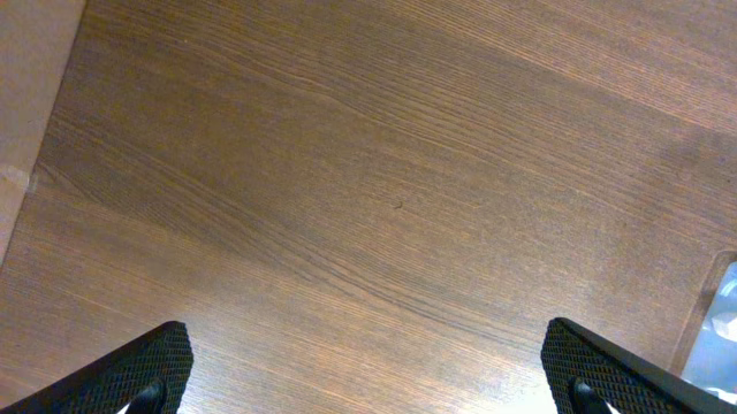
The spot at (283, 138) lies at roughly 36.8 cm from the camera.
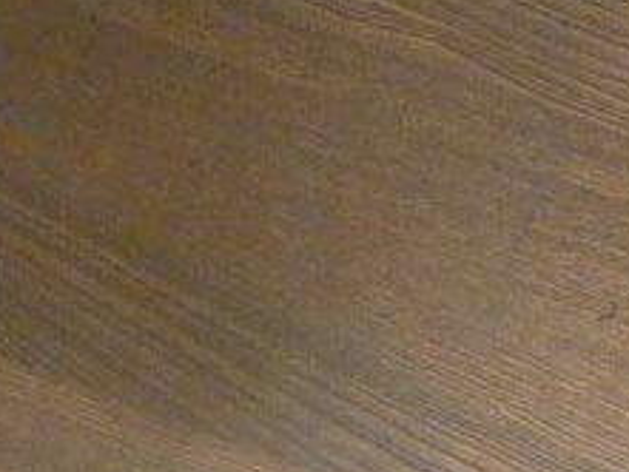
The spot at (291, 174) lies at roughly 38.5 cm from the camera.
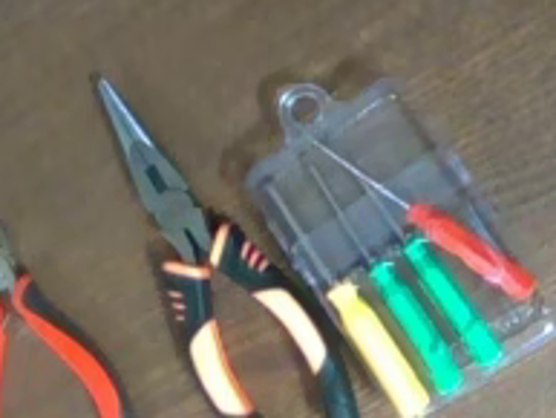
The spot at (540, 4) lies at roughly 35.5 cm from the camera.
